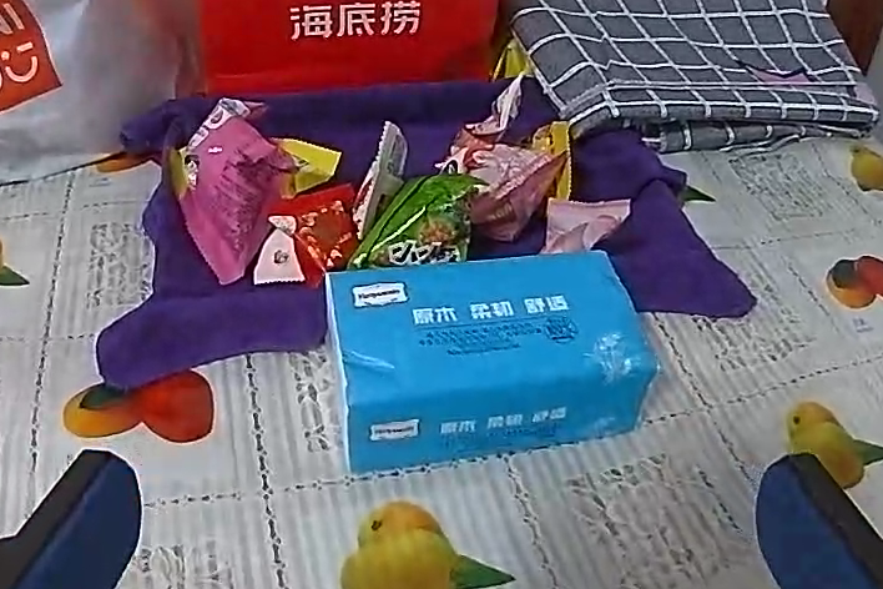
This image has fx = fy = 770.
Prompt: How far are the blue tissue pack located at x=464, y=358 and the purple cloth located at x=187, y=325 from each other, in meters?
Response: Around 0.154 meters

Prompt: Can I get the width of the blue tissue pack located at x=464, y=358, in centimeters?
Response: Around 9.8 centimeters

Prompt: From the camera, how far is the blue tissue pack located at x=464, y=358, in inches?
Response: Around 14.0 inches

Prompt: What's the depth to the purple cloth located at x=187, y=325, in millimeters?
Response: Around 397 millimeters

